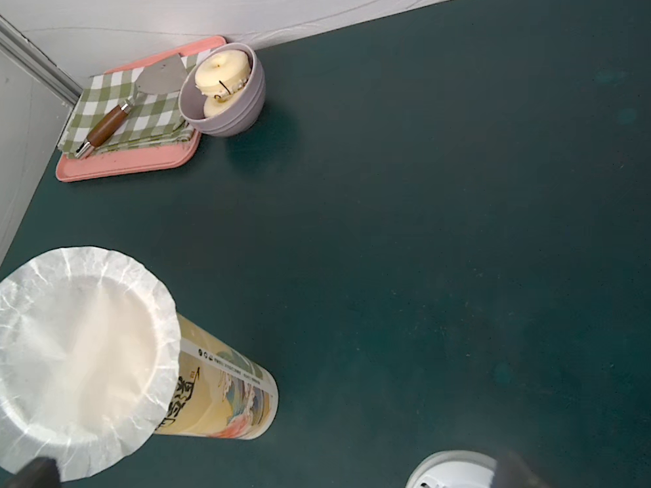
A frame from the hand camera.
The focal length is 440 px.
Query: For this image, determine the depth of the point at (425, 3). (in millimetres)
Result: 552 millimetres
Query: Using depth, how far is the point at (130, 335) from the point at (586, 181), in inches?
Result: 14.4 inches
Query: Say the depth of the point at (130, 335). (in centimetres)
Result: 23.0 centimetres
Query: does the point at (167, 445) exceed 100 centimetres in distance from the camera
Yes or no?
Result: no
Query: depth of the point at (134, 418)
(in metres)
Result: 0.217 metres
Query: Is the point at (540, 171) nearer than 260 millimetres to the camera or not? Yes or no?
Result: no
